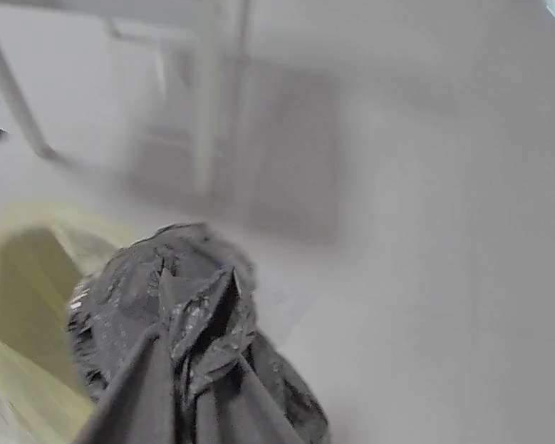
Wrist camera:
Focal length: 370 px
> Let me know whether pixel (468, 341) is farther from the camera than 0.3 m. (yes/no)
Yes
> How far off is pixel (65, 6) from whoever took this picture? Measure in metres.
0.309
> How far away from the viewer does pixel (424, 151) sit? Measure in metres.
0.788
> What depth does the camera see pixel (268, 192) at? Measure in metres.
0.677
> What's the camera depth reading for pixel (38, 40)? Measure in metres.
0.723
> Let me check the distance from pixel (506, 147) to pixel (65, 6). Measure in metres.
0.953
